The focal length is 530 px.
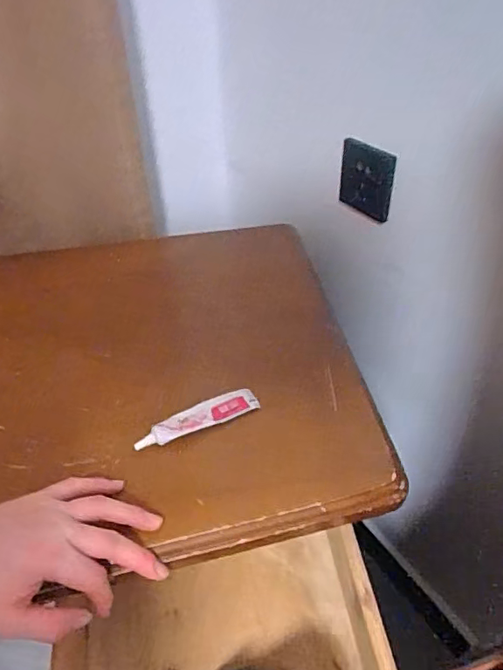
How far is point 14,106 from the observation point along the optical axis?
0.850 m

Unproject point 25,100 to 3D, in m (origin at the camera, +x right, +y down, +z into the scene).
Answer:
(-0.360, -0.374, 0.837)

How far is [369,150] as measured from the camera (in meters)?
0.635

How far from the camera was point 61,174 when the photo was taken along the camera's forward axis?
0.927m

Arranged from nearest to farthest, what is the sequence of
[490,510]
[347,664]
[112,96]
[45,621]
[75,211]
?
1. [45,621]
2. [347,664]
3. [112,96]
4. [490,510]
5. [75,211]

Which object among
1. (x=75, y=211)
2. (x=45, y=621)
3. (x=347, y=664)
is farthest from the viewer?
(x=75, y=211)

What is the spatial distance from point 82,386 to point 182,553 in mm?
491

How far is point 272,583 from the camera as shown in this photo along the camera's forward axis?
0.494 meters

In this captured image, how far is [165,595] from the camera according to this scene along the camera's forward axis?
1.607 ft

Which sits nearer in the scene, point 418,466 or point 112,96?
point 112,96

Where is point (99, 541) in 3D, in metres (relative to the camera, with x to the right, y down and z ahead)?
(-0.109, 0.149, 0.379)

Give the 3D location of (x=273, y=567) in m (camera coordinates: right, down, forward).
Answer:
(0.021, 0.222, 0.502)

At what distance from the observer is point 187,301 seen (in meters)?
0.759

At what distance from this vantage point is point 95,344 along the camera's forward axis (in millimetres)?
813

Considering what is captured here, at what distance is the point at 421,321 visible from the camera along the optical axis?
87.2 centimetres

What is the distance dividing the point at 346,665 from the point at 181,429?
0.245 meters

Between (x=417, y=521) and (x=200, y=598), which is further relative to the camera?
(x=417, y=521)

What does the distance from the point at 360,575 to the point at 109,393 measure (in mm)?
519

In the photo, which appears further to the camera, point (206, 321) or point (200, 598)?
point (206, 321)

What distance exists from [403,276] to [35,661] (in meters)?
0.966

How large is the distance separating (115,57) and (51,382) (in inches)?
19.02

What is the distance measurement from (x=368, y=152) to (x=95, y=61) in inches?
15.85

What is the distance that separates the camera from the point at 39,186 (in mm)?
956
